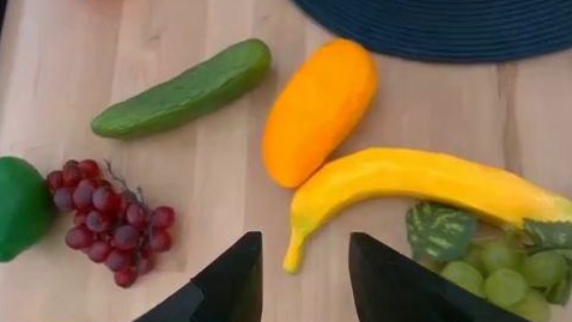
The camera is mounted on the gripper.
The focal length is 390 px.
- Please report the distance between the lens and the green apple at (2, 206). Answer in centimeters. Format: JSON
- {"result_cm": 29.5}
- The orange-yellow fruit at (320, 109) is how far from the camera? Answer in centimeters. Format: JSON
- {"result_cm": 25.9}
- From where this photo was taken, how far away is the banana at (445, 182)? Answer in centimeters. Format: JSON
- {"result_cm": 24.6}
